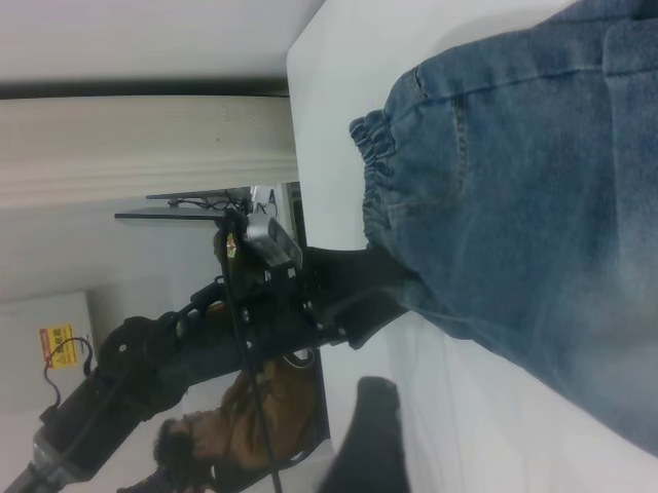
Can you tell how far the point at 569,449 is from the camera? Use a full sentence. The estimated depth of the point at 569,449 from the camera is 0.349 metres.
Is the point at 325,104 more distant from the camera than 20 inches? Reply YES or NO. YES
